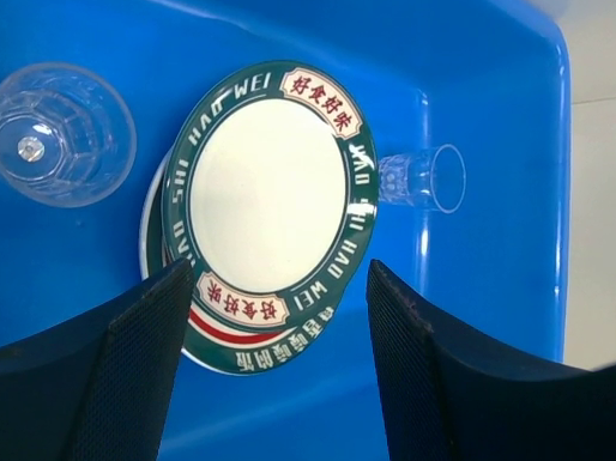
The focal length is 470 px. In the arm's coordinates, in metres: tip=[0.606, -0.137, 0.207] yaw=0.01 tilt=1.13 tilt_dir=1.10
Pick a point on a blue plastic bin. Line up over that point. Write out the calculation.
Blue plastic bin: pixel (164, 6)
Spot straight below the gripper: (76, 250)
Offset right in the image: about 0.048 m
Offset up in the image: about 0.161 m
Image right, in the arm's axes = (cos(yaw), sin(yaw)) = (cos(0.01), sin(0.01)) = (1.000, 0.010)
Image up, in the arm's axes = (-sin(yaw), cos(yaw)) = (-0.010, 1.000)
Move = offset right * image right + offset up * image up = 0.048 * (1.000, 0.010) + 0.161 * (-0.010, 1.000) = (0.046, 0.161) m
New position = tip + move = (0.606, -0.137) + (0.046, 0.161) = (0.652, 0.024) m
Distance to move = sqrt(0.046^2 + 0.161^2) = 0.167 m
Lined up before moving (within 0.02 m)? 0.167 >= 0.02, so no
